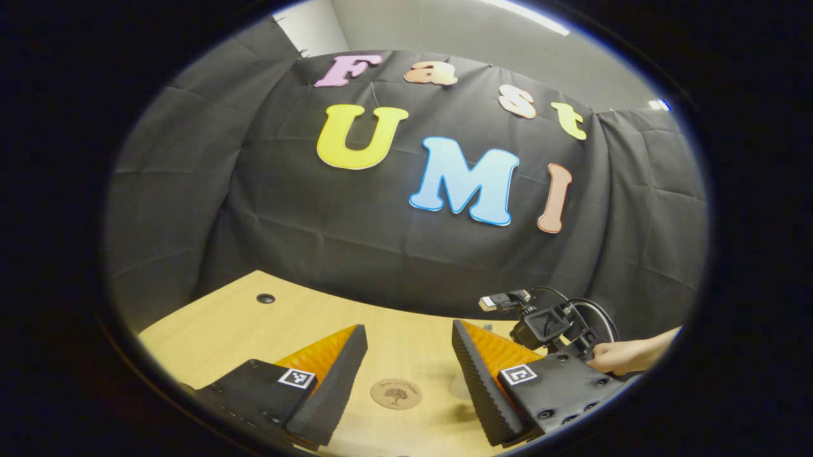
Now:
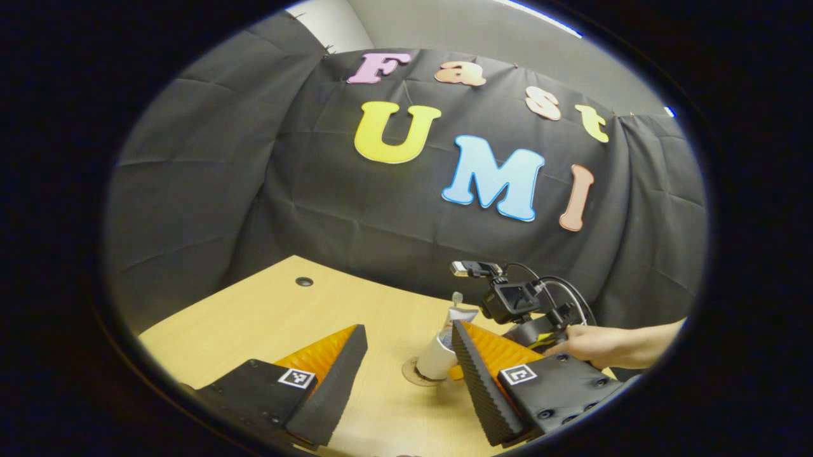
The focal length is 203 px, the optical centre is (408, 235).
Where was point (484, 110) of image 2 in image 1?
[455, 110]
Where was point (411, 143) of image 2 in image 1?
[376, 147]
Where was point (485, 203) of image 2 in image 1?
[456, 208]
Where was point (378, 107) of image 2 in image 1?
[343, 110]
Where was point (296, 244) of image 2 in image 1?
[260, 258]
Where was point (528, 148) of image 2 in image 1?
[501, 148]
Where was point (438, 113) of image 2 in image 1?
[405, 114]
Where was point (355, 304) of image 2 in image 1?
[320, 320]
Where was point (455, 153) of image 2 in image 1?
[422, 156]
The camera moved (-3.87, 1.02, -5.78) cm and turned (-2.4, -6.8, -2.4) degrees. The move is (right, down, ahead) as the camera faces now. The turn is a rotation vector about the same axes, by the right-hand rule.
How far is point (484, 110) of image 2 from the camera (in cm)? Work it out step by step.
Match in image 1: (455, 110)
Lens distortion: too large to triangulate
Depth ≈ 73.8 cm
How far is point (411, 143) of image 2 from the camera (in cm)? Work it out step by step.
Match in image 1: (376, 147)
Lens distortion: too large to triangulate
Depth ≈ 80.6 cm
